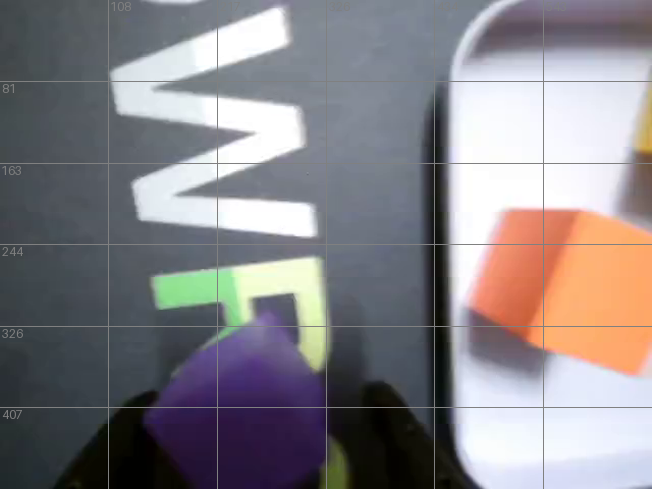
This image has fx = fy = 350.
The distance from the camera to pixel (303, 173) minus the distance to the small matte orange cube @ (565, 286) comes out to 2.5 cm.
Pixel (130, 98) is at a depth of 9.1 cm.
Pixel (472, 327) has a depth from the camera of 9.7 cm.
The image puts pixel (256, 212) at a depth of 9.6 cm.
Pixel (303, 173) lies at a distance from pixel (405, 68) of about 3.8 cm.
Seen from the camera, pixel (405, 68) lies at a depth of 9.2 cm.
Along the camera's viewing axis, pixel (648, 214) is 9.4 cm out.
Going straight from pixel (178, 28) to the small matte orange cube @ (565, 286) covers 10.7 cm.
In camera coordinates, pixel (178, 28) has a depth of 8.8 cm.
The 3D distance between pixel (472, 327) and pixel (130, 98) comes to 10.8 cm.
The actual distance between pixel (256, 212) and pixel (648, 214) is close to 10.6 cm.
